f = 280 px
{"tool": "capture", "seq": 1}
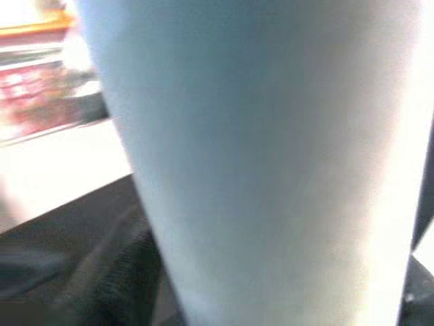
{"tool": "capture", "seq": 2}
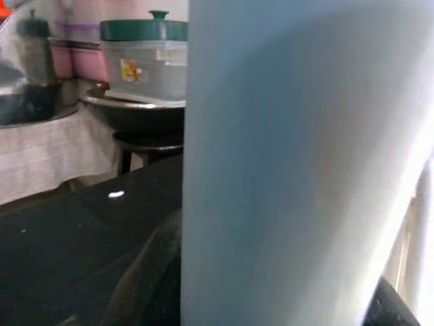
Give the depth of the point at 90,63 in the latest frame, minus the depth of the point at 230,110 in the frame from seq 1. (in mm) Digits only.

736

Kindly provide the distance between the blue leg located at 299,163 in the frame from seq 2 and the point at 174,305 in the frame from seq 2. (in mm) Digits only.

43

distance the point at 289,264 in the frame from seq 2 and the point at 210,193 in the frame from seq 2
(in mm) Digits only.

23

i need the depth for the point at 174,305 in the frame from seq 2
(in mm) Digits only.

63

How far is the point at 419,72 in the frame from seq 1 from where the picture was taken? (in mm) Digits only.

47

